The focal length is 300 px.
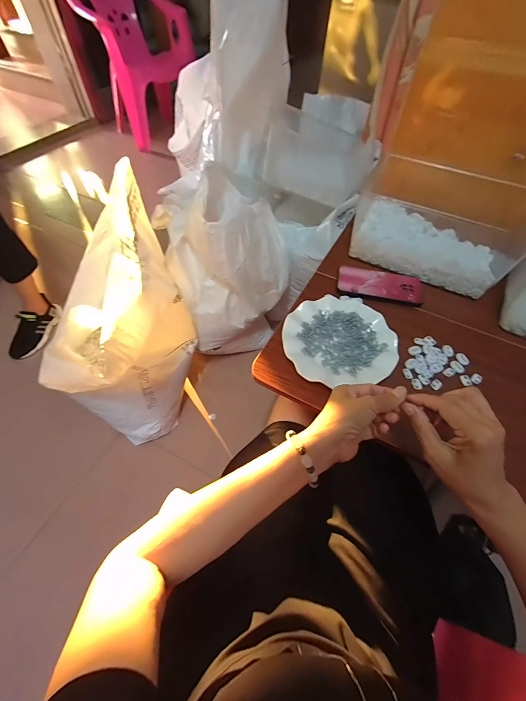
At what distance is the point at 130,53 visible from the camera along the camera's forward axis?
1.833 metres

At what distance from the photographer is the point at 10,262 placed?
36.78 inches

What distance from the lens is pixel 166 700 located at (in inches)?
12.66

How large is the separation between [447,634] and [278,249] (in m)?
0.871

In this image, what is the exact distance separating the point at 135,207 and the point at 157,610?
2.205 ft

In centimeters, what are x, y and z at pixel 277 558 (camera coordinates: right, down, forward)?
(2.2, 31.7, 45.6)

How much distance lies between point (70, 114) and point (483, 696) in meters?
3.142

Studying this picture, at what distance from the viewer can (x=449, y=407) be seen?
1.012ft

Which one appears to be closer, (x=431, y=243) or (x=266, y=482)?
(x=266, y=482)

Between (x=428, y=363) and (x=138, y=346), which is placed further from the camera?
(x=138, y=346)

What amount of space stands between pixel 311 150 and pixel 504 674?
4.000ft

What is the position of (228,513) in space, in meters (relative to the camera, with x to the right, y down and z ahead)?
(-0.035, 0.164, 0.301)

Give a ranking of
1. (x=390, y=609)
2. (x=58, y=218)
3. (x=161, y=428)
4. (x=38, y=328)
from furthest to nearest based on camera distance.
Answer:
(x=58, y=218) → (x=38, y=328) → (x=161, y=428) → (x=390, y=609)

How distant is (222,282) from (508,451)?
69.1 centimetres

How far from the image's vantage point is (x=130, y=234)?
0.594 meters

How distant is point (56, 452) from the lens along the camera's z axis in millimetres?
1183

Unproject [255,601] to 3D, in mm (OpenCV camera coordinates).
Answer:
(-10, 354, 421)

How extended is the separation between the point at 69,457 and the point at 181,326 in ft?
2.768

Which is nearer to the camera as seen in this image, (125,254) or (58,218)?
(125,254)

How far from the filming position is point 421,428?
33.1 cm

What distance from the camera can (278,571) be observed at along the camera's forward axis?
17.63 inches

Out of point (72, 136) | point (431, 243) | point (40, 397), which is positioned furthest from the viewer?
point (72, 136)

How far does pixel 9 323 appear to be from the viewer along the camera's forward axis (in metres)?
1.164
